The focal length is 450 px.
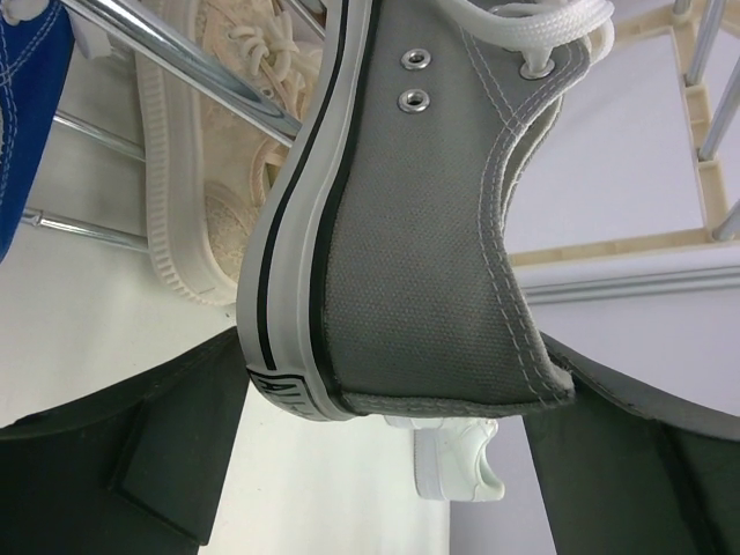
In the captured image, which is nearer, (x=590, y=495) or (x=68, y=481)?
(x=68, y=481)

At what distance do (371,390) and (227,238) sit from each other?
0.616 ft

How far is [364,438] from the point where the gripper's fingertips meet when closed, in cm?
42.4

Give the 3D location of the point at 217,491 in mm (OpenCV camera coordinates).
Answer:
(-42, 57, 120)

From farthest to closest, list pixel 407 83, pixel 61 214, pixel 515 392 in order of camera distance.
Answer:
pixel 61 214, pixel 407 83, pixel 515 392

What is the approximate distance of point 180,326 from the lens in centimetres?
32.4

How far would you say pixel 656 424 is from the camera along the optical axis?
6.9 cm

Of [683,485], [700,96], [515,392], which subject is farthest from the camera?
[700,96]

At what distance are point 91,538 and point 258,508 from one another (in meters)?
0.337

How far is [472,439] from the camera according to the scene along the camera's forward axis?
623 mm

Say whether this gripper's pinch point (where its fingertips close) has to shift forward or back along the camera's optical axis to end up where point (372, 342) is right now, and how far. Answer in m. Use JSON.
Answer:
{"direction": "back", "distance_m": 0.057}

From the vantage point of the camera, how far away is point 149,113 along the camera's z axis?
0.278 m

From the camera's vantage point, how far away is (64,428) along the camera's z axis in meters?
0.067

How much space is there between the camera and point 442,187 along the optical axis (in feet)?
0.314

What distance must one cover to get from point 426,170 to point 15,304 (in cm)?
24.4

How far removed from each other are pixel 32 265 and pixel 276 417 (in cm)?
23.0

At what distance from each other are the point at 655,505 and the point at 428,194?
0.221ft

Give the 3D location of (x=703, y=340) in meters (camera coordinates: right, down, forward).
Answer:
(0.551, 0.105, 0.751)

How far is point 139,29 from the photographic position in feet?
0.322

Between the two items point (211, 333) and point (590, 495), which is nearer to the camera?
point (590, 495)

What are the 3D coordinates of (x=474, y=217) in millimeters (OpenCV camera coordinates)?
(20, -12, 91)

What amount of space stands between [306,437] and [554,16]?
0.416 metres

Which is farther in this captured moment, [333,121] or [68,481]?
[333,121]

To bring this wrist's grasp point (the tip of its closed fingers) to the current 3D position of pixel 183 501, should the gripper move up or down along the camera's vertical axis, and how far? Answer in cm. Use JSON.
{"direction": "down", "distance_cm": 3.0}

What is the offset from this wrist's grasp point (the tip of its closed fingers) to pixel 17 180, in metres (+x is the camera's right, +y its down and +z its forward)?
(-0.139, -0.057, 0.023)

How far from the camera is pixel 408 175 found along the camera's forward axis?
98mm

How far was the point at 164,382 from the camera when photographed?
0.311ft
